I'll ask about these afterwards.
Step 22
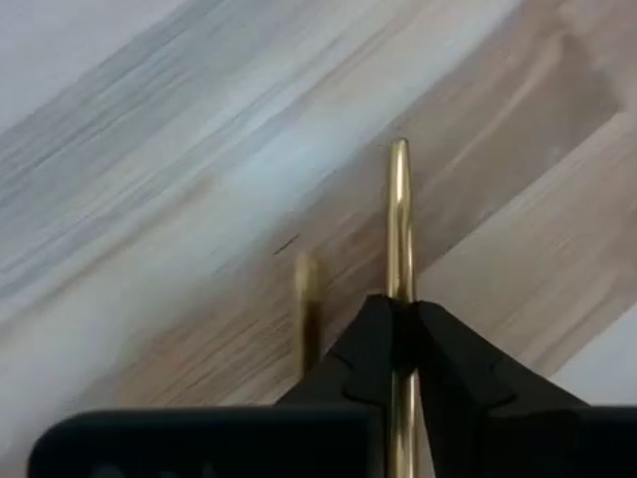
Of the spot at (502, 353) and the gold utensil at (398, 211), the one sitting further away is the gold utensil at (398, 211).
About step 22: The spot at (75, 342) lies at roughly 10.6 cm from the camera.
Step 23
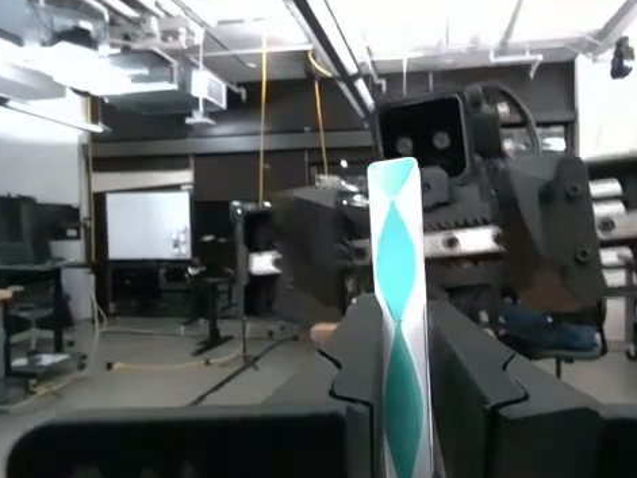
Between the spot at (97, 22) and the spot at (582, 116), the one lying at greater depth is the spot at (582, 116).
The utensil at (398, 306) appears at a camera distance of 9.1 cm.
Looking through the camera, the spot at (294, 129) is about 490.0 cm away.
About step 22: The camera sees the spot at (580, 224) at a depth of 10.8 cm.
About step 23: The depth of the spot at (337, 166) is 480.3 cm.
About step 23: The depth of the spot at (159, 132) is 525.7 cm.
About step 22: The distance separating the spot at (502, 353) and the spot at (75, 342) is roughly 9.4 cm.
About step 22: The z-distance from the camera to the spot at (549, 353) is 10.8 cm.
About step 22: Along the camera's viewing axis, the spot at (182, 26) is 10.5 cm out.
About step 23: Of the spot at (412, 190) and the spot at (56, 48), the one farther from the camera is the spot at (56, 48).
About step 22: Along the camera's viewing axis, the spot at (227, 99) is 10.6 cm out.
